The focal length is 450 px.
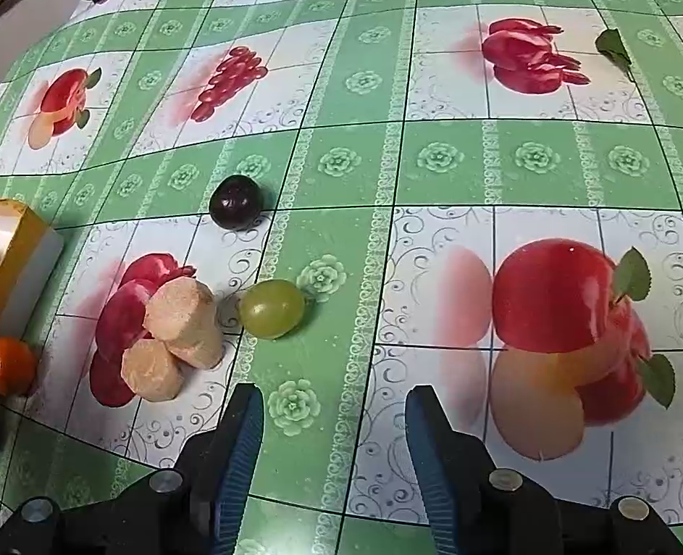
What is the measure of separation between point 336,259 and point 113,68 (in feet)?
1.05

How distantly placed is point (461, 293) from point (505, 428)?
2.27 inches

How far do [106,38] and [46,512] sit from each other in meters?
0.45

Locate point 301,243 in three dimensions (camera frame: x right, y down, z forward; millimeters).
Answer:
(-19, -16, 212)

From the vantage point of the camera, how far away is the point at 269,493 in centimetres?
15.8

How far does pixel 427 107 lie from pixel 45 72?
1.317ft

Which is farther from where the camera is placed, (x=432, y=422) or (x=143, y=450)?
(x=143, y=450)

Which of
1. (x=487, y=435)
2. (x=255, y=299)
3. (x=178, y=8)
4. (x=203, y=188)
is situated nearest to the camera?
(x=487, y=435)

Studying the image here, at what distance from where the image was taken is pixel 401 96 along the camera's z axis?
0.800 feet

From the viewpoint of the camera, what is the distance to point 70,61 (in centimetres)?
35.6

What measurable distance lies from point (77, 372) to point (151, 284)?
6.7 cm

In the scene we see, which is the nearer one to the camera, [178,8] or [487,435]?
[487,435]

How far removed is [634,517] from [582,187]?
0.16 metres

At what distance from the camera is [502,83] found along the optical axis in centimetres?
23.1

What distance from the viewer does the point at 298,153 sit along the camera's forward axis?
24.2 cm

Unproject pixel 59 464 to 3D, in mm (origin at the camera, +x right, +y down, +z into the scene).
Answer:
(-149, 99, 187)

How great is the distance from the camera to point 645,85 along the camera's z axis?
8.04 inches

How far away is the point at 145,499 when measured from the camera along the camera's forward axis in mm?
69

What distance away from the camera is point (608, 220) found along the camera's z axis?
0.17 meters

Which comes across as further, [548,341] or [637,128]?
[637,128]

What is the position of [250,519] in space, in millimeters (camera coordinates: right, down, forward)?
(-35, 95, 154)

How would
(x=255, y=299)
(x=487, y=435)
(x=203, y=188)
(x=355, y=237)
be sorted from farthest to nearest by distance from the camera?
(x=203, y=188)
(x=355, y=237)
(x=255, y=299)
(x=487, y=435)

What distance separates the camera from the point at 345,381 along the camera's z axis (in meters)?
0.17
